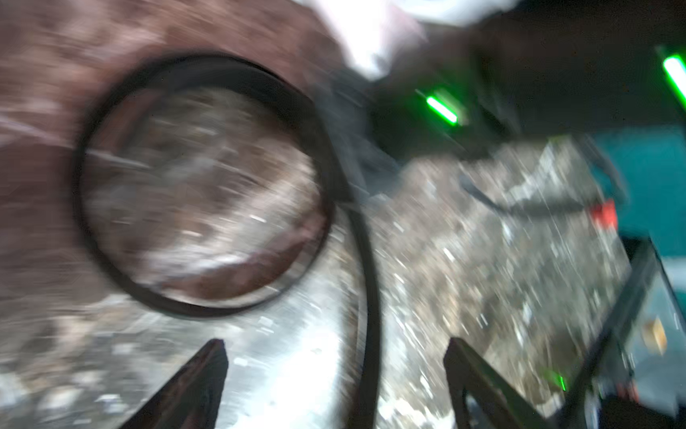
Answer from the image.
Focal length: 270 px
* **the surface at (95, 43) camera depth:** 17.1 cm
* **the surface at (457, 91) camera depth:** 9.1 cm
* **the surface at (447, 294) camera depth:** 28.2 cm
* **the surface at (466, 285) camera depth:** 29.5 cm
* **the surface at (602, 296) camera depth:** 40.4 cm
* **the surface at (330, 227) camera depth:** 23.3 cm
